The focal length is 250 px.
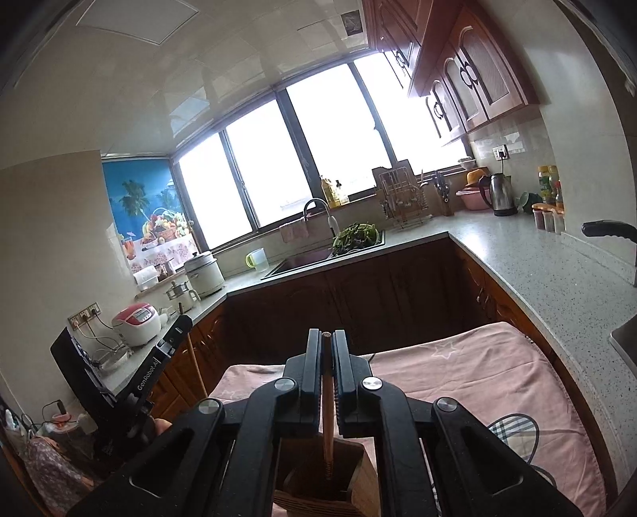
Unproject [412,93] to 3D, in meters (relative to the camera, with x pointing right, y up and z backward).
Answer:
(0.606, 1.229, -1.266)

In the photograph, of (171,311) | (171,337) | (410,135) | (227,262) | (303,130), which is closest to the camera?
(171,337)

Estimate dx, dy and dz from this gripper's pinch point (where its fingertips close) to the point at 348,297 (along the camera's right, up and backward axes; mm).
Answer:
(140, -102, -1260)

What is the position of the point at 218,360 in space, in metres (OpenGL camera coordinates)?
(-0.651, -0.542, -1.350)

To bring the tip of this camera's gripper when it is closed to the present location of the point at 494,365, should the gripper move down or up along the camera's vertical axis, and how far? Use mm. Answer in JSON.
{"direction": "down", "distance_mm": 142}

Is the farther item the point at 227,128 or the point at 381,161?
the point at 227,128

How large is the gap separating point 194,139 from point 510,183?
268.5cm

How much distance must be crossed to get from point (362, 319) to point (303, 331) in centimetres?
39.3

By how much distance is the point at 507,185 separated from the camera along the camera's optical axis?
95.4 cm

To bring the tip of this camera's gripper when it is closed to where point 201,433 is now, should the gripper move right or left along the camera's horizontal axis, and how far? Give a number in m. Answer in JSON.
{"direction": "left", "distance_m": 0.037}

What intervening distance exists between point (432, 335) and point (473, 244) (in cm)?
71.4

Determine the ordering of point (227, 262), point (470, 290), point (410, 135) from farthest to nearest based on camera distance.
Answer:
1. point (227, 262)
2. point (410, 135)
3. point (470, 290)

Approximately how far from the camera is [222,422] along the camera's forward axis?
62 millimetres

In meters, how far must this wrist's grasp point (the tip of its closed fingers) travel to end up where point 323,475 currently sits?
0.211

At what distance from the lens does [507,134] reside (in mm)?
921

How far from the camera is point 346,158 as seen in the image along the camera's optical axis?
182.8cm

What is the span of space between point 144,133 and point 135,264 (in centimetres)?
113.4

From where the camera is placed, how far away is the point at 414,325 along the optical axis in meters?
1.356

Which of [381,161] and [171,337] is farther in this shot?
[381,161]

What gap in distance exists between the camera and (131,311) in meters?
1.072

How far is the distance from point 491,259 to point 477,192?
0.806 metres

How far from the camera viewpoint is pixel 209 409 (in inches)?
2.50

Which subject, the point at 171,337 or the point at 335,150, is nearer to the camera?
the point at 171,337

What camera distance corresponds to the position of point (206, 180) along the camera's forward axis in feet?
7.066

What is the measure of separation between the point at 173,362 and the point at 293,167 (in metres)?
1.723

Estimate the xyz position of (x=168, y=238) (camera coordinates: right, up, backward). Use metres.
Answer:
(-1.453, 0.323, -1.947)

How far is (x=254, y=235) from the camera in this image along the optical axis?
2156 millimetres
